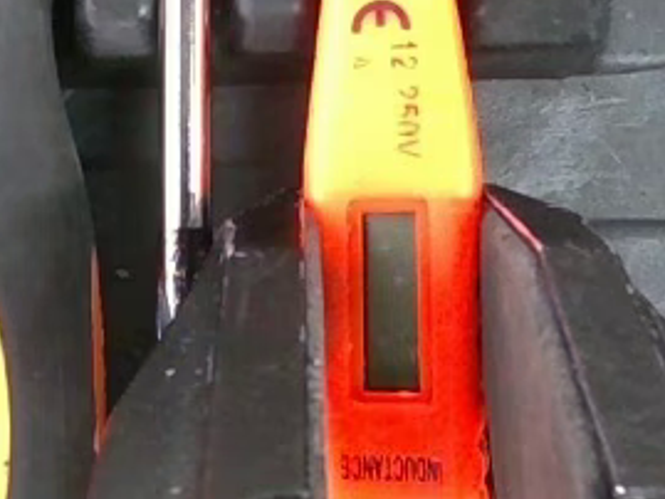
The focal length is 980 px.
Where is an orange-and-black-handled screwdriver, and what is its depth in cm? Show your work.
Position in the image: (394, 174)
Edges: (304, 173), (480, 169)
Span in pixels = sqrt((480 - 304)^2 + (173 - 169)^2) = 176 px
True span: about 1.6 cm
Distance = focal length * true span / span in pixels = 980 * 1.6 / 176 = 8.9 cm
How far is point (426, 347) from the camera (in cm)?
9.0
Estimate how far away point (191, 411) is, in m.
0.067
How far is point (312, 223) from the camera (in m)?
0.091
